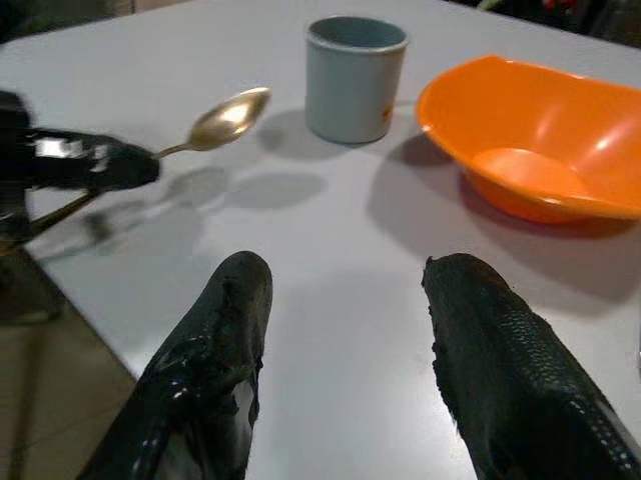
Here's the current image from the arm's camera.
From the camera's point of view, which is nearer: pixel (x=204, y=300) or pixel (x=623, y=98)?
pixel (x=204, y=300)
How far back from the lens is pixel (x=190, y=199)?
30.4cm
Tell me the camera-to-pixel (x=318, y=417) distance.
19.6cm
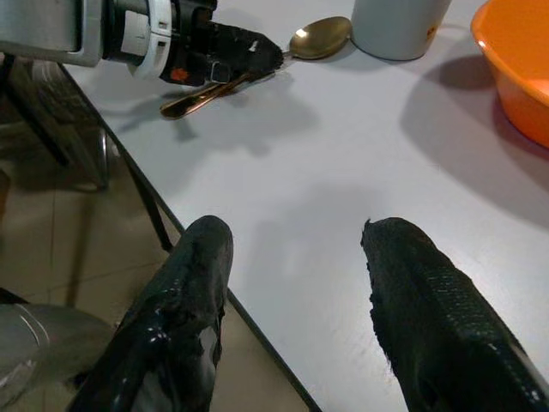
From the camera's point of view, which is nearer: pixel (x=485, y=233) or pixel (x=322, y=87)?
pixel (x=485, y=233)
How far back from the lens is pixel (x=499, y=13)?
27.0cm
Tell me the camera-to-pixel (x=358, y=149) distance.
25.6cm
